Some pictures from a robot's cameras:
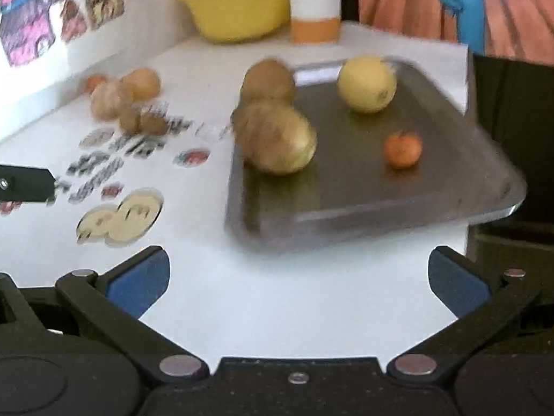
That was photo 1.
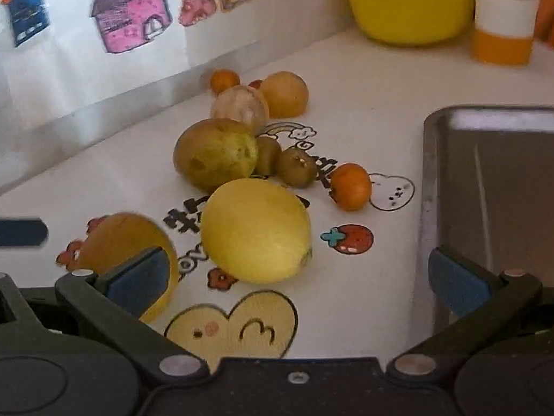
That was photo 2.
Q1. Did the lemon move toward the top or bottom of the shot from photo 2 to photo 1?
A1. top

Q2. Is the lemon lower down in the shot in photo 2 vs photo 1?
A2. yes

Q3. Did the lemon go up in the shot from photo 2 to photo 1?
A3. yes

